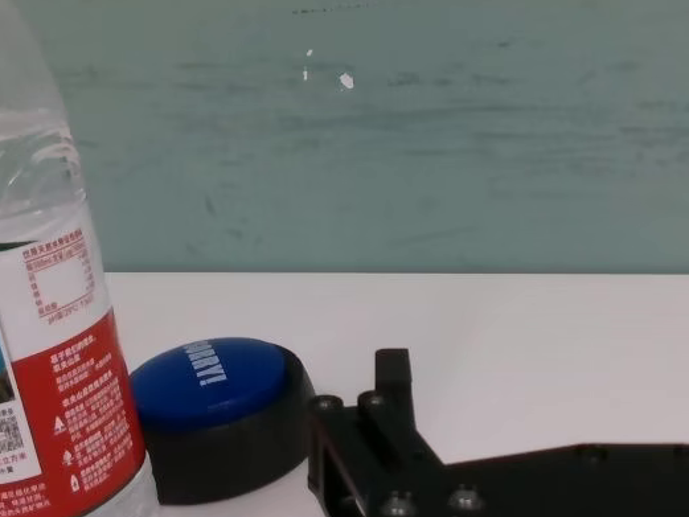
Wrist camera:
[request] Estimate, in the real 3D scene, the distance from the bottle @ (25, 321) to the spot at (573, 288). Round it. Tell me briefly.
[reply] Straight line: 32cm.
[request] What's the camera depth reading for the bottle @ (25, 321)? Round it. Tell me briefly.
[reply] Roughly 22cm.
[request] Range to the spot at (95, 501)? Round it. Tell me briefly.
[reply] About 24cm from the camera.
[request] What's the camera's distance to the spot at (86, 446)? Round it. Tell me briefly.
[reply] Roughly 23cm from the viewpoint.
